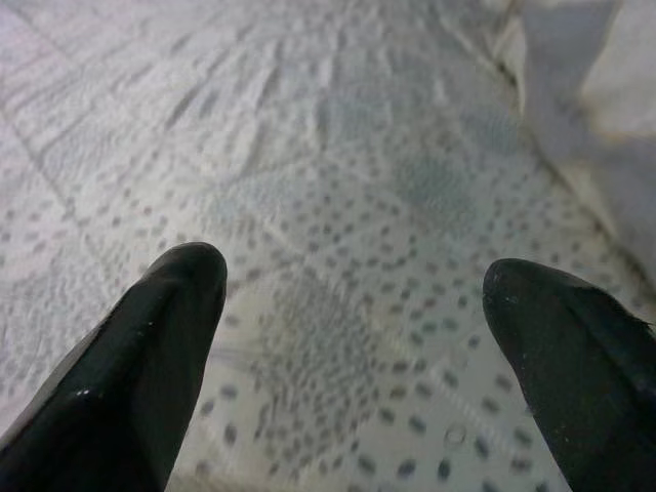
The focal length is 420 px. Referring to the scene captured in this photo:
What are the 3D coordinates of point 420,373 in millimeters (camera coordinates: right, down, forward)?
(45, 65, 212)

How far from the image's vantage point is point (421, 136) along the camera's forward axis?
0.405 metres

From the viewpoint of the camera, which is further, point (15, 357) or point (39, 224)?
point (39, 224)

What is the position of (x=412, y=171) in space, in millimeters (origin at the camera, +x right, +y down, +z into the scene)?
(68, -63, 356)

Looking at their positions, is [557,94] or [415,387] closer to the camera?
[415,387]

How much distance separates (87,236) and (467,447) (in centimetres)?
25.6

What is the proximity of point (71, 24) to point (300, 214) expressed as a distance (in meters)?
0.561

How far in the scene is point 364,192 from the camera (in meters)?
0.327

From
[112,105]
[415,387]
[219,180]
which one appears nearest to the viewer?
[415,387]

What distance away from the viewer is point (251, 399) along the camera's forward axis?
0.197 meters

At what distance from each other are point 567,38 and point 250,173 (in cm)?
29.1

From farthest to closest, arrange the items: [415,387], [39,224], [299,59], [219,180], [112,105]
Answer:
[299,59] > [112,105] > [219,180] > [39,224] > [415,387]

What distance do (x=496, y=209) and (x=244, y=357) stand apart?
22.7 cm

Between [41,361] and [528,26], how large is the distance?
1.630ft

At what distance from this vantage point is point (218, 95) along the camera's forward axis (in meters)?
0.445

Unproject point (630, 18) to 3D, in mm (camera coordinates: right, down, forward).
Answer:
(212, -161, 297)

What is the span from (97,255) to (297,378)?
15.3 centimetres

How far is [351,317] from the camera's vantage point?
23.4 cm

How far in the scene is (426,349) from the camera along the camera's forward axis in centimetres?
22.2

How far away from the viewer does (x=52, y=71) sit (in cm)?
47.7

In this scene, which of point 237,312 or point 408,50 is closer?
point 237,312

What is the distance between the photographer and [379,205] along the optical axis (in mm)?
316

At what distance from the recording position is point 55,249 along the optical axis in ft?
0.862
